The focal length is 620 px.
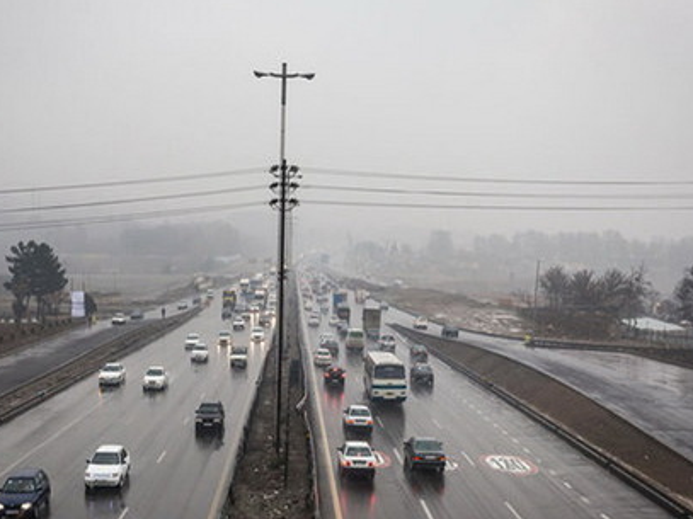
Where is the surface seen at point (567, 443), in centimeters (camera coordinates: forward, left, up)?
(3598, -1242, -1051)

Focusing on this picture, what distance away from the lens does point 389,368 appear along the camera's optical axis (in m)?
45.3

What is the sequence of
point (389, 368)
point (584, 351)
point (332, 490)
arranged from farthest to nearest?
point (584, 351) → point (389, 368) → point (332, 490)

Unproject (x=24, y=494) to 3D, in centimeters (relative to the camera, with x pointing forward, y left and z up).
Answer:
(2134, 1185, -868)

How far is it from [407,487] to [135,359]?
42.6 m

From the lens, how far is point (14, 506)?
827 inches

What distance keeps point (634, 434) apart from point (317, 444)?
17.8 meters

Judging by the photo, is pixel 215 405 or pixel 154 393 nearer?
pixel 215 405

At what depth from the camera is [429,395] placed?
49.7 meters

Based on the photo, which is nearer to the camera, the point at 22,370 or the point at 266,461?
the point at 266,461

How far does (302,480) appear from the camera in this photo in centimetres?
2693

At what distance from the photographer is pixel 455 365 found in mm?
64427

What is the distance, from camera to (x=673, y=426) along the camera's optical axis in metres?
38.7

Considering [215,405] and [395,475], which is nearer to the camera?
[395,475]

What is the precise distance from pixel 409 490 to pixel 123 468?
491 inches

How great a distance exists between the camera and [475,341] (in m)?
80.7

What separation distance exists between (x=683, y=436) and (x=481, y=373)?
26.6 meters

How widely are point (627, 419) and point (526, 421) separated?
5875 mm

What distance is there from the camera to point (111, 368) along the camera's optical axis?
161 feet

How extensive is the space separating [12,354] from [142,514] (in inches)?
1811

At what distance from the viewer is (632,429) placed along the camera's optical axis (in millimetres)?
36608

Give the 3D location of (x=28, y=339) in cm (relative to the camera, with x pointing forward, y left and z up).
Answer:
(6763, 3669, -927)

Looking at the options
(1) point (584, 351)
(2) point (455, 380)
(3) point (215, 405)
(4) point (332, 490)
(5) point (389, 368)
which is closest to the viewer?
(4) point (332, 490)
